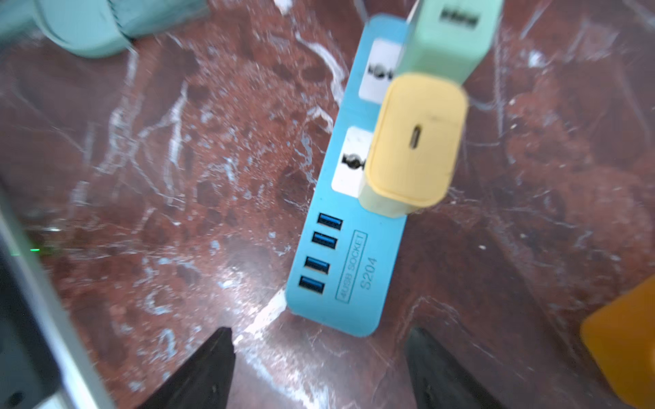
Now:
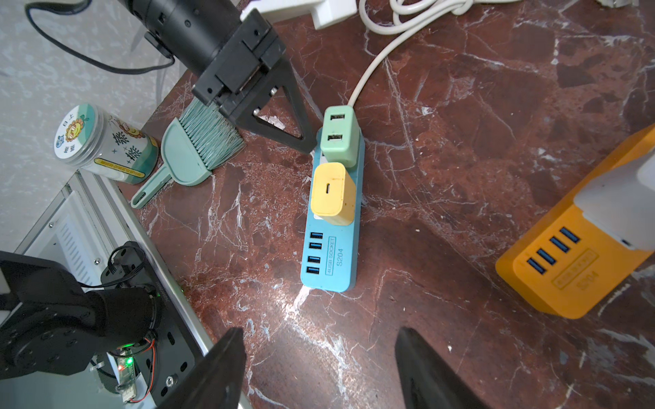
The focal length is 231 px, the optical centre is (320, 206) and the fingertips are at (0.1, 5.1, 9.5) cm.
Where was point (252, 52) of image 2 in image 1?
out of view
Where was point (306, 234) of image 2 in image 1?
[310, 214]
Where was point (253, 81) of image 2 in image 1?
out of view
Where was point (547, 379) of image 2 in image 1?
out of view
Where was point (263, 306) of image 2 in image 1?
[198, 313]
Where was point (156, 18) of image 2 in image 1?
out of view
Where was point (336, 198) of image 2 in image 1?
[434, 166]
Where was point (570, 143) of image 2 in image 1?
out of view
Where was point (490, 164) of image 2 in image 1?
[607, 174]
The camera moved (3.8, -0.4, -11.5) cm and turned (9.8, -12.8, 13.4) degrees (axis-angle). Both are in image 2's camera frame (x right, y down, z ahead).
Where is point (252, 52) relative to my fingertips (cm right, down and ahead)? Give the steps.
Same point in image 1: out of view, so can't triangulate
Estimated depth ≈ 14.9 cm
Right of the camera ≈ -4.3 cm
Down from the camera ≈ -9.2 cm
Offset = (right, down, depth) - fingertips = (-4.3, -9.2, 14.9) - (0.1, 5.1, 9.5) = (-4.4, -14.3, 5.4) cm
Would closing now pinch that exact spot? no
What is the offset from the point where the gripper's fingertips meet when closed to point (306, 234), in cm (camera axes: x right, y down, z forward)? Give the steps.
Same point in image 1: (310, 214)
Lens distortion: small
Without the rotation = (310, 214) rotated by (-9.8, 12.8, -13.4) degrees = (369, 250)
Shift in x = 369 - 306 = 63 px
Pixels from centre = 369 - 320 = 49 px
Depth = (focal length · move right - pixels from centre · move ahead) / shift = (231 · 3.8 - 49 · (-11.5)) / 63 = (877.8 - (-563.5)) / 63 = 1441.3 / 63 = 22.9 cm
Right of the camera ≈ -1.4 cm
Down from the camera ≈ 2.6 cm
Offset = (right, down, depth) - fingertips = (-1.4, 2.6, 22.9) - (0.1, 5.1, 9.5) = (-1.5, -2.5, 13.4) cm
Would closing now pinch that exact spot? no
